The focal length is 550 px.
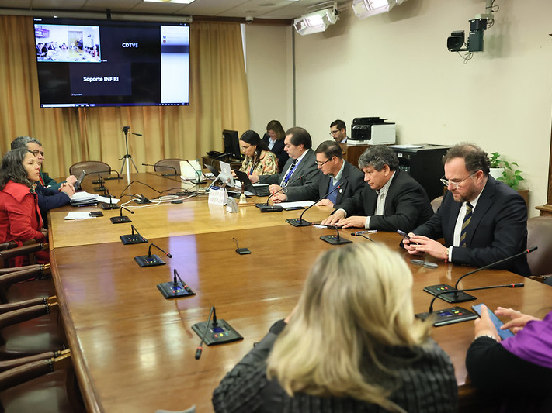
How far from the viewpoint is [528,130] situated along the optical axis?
4643 millimetres

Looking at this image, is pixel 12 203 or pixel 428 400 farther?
pixel 12 203

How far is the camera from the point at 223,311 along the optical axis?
82.2 inches

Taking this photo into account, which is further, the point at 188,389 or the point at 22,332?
the point at 22,332

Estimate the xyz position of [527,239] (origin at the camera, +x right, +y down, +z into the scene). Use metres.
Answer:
(1.42, 0.19, 3.09)

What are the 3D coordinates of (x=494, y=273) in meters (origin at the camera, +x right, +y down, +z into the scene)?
(0.99, 0.31, 2.47)

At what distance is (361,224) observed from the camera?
11.3 feet

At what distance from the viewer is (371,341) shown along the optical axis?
106cm

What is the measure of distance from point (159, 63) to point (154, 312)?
19.7 ft

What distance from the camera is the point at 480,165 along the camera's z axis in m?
2.79

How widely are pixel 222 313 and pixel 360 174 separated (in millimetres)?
2453

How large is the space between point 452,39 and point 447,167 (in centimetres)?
255

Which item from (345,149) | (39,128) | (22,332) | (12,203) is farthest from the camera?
(39,128)

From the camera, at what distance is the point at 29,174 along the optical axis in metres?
3.89

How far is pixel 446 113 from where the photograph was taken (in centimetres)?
554

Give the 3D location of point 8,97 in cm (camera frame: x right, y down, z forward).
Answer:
(-354, -145, 721)

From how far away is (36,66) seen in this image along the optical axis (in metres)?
7.27

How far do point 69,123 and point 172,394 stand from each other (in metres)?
6.83

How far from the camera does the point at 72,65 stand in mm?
7032

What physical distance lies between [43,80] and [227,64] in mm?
2644

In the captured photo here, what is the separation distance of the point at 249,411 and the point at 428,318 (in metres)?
0.45

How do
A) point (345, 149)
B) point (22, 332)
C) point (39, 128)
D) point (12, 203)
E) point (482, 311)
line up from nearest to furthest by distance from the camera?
point (482, 311), point (22, 332), point (12, 203), point (345, 149), point (39, 128)

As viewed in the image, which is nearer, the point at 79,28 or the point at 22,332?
the point at 22,332
